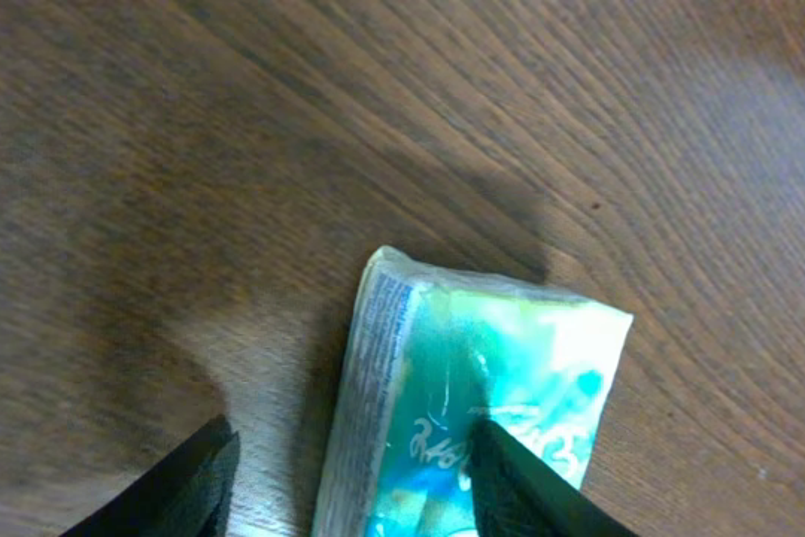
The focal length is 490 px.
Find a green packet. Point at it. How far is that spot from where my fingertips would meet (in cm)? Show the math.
Where the fingertips would meet: pixel (347, 444), depth ≈ 9.5 cm
Green packet: pixel (474, 345), depth ≈ 9.2 cm
Forward = object depth - fingertip depth = 9.2 - 9.5 = -0.3 cm
Right of the fingertips ≈ 2.4 cm
Down from the fingertips ≈ -2.0 cm
Distance = √(forward² + right² + down²) = √((-0.3)² + 2.4² + (-2.0)²) = 3.1 cm
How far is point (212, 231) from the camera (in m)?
0.09
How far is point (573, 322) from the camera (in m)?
0.10
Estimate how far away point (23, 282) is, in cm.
8.1
